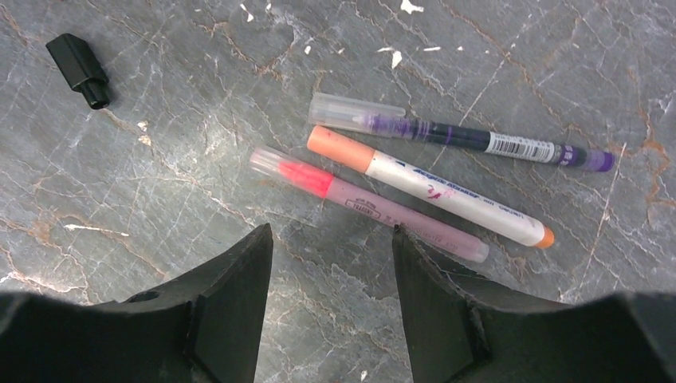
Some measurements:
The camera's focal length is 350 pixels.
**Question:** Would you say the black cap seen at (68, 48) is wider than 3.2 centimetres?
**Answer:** no

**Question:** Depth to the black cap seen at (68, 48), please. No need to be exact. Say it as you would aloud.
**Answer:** sixteen centimetres

